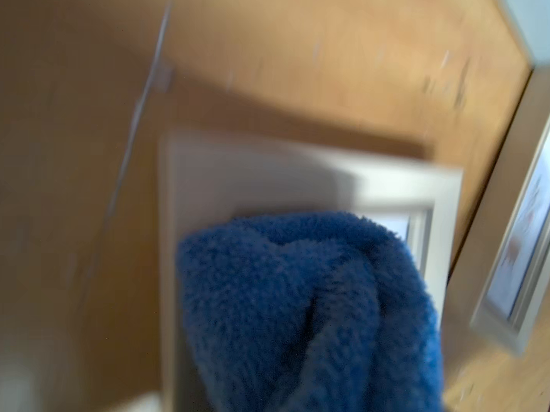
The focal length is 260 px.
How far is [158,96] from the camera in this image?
79 millimetres

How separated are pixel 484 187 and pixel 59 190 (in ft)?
0.822

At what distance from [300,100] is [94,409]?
122 millimetres

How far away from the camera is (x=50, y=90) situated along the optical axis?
0.221 ft

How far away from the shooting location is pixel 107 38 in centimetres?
7.1

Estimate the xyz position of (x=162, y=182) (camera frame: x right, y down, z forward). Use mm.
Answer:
(-35, -7, 83)

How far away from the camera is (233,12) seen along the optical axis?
8.6 centimetres

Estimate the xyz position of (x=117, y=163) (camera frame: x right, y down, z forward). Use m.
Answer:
(-0.045, -0.011, 0.076)

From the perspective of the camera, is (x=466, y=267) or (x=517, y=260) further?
(x=517, y=260)

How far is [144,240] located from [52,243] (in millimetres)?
22

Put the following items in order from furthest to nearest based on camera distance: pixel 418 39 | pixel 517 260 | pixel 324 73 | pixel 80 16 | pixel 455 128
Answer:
pixel 517 260
pixel 455 128
pixel 418 39
pixel 324 73
pixel 80 16

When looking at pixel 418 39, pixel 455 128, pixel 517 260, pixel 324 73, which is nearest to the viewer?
pixel 324 73

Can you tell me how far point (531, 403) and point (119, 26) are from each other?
65.2 centimetres

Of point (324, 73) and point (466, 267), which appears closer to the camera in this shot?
point (324, 73)

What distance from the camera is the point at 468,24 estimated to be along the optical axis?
0.499 ft

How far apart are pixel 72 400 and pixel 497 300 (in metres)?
0.280

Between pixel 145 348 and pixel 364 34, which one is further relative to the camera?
pixel 364 34

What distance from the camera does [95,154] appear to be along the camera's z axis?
0.074m

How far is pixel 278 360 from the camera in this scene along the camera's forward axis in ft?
0.217

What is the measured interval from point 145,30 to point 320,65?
0.063 meters

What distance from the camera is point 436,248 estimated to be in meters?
0.145

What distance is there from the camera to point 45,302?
7.2 centimetres

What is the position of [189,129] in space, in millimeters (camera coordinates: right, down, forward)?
(-27, -23, 85)
